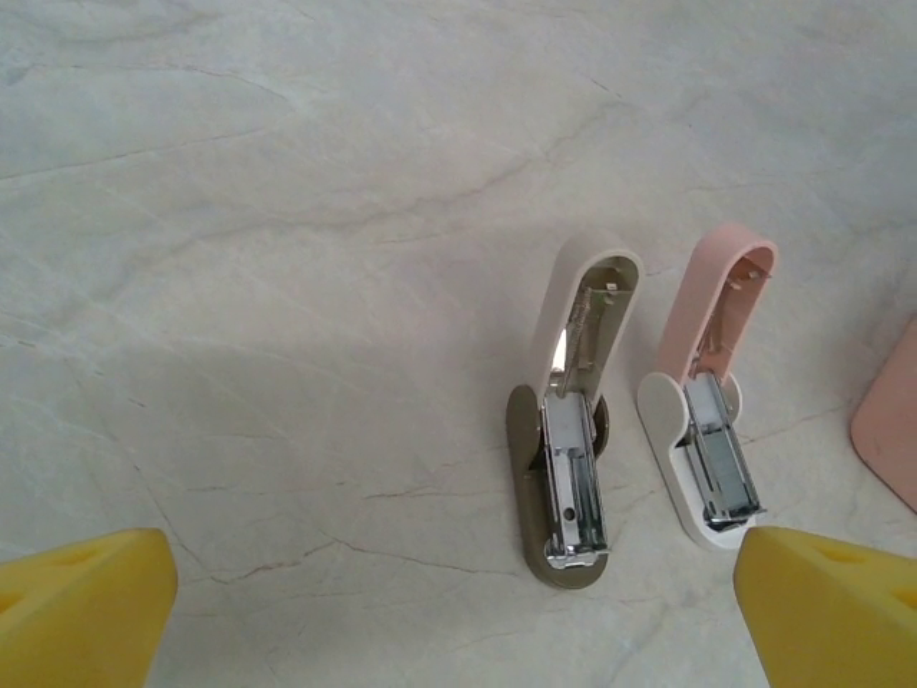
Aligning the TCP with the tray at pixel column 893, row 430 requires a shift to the right.
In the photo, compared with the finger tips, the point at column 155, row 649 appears lower.
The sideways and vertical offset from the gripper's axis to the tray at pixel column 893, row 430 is 17 centimetres to the right and 5 centimetres down.
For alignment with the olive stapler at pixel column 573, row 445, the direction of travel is right.
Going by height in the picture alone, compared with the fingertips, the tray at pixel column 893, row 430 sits higher.
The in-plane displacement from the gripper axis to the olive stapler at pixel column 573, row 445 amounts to 4 centimetres to the right and 4 centimetres down.
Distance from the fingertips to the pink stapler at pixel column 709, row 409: 15 centimetres.
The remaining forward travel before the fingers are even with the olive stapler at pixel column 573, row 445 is 8 centimetres.
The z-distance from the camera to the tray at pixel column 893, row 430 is 22 centimetres.
